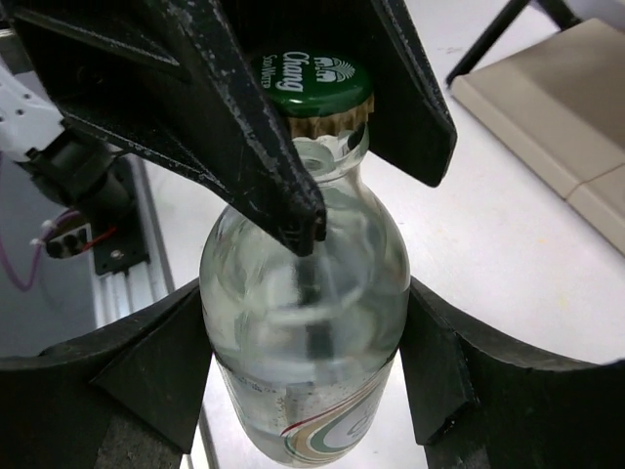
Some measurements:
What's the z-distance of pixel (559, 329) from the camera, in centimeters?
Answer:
37.1 cm.
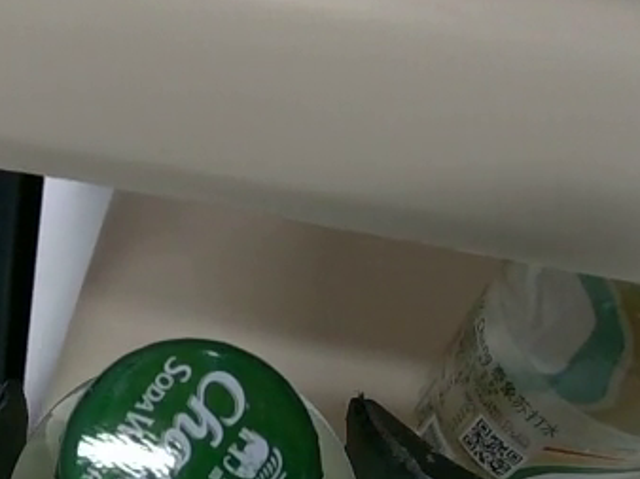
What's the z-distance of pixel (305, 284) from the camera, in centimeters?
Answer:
29.4 cm.
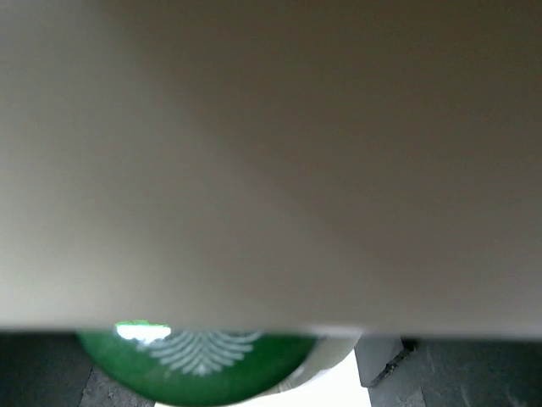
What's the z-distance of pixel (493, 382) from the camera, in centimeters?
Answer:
3.3 cm.
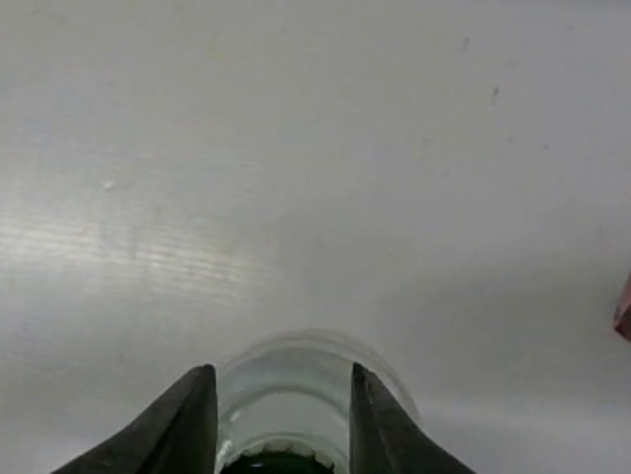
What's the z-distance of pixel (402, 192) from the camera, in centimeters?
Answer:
44.2 cm.
